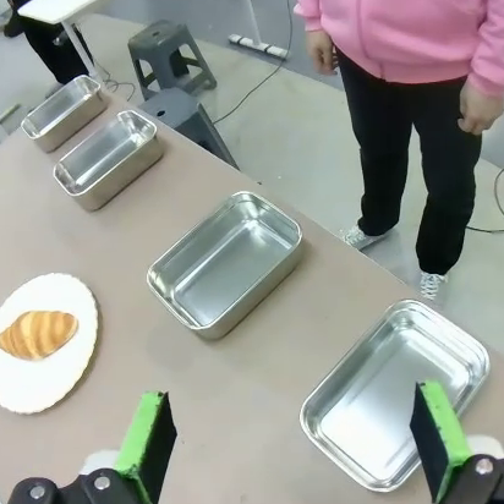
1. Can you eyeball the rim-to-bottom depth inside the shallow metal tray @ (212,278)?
0.053 meters
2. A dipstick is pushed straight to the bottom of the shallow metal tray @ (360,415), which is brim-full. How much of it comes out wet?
0.052 meters
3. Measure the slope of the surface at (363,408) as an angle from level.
2°
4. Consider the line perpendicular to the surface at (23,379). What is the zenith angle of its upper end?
5°
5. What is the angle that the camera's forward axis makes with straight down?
36°
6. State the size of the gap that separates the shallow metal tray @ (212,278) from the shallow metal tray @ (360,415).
0.125 meters
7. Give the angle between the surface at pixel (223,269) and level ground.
1°
